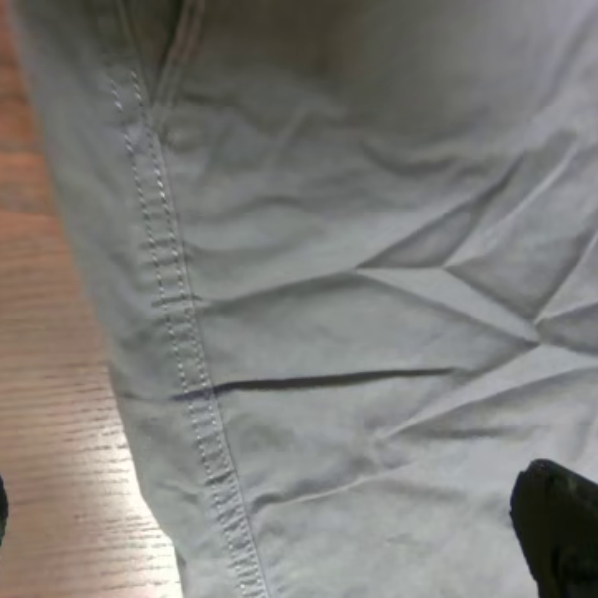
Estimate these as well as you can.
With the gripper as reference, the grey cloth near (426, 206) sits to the right.
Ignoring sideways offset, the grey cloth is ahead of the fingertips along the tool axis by 110 millimeters.
